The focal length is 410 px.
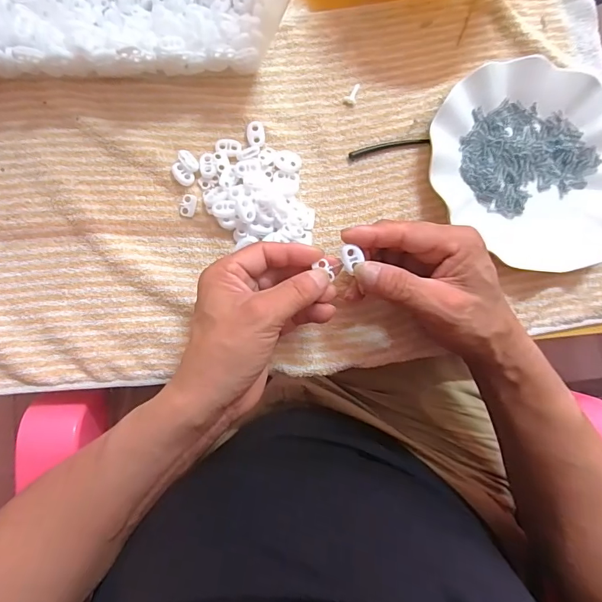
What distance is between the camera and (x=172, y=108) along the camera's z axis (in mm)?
332

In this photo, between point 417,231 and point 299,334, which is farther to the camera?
point 299,334

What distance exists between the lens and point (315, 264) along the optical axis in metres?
0.299

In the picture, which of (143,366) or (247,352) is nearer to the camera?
(247,352)

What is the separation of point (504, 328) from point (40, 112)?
1.298 feet

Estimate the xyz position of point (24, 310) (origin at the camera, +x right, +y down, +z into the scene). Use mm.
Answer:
(-223, 8, 300)

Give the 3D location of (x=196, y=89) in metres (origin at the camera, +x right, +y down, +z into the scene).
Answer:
(-0.094, -0.189, 0.336)

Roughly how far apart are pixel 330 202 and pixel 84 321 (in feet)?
0.750

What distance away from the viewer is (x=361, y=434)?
1.375 feet

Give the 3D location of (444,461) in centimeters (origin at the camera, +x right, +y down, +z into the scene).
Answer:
(12.4, 14.3, 42.7)

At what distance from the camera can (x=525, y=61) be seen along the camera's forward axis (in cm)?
37.6

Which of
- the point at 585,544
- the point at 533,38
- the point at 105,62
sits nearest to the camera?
the point at 105,62

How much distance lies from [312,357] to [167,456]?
0.137 m

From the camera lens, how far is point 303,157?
35.4 cm

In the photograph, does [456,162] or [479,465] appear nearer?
[456,162]

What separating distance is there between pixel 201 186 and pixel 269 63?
132mm

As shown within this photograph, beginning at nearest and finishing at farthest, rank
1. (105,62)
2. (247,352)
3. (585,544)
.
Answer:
1. (247,352)
2. (105,62)
3. (585,544)

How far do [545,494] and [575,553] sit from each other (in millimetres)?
38

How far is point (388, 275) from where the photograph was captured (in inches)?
11.57

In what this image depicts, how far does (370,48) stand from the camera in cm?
36.9

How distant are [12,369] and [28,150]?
0.181 metres

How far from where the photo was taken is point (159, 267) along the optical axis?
1.051 feet

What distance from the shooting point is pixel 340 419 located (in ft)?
1.385
